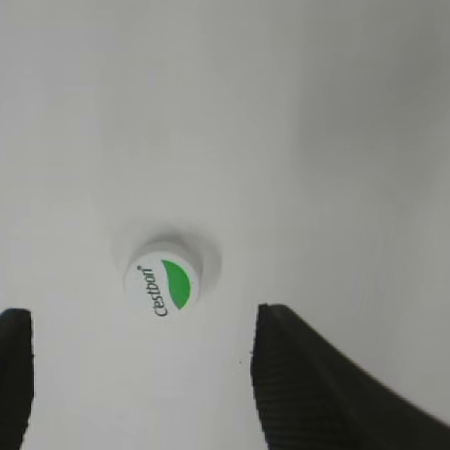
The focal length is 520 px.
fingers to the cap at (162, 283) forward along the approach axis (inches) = 3.0
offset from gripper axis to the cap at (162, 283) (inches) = right: 0.3 and down: 1.1
